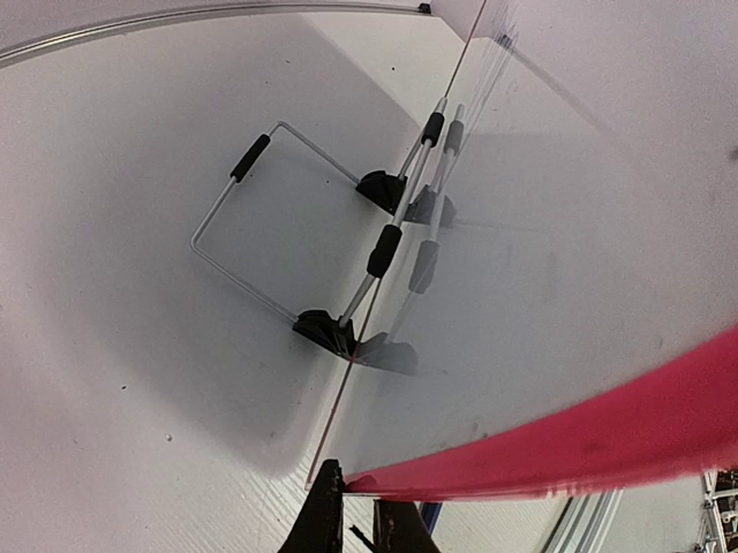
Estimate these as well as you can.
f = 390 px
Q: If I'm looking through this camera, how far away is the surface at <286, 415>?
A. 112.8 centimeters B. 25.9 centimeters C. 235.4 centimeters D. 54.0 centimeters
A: B
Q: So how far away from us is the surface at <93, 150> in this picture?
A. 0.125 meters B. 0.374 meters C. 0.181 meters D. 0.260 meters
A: D
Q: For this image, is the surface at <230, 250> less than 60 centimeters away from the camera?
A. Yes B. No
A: A
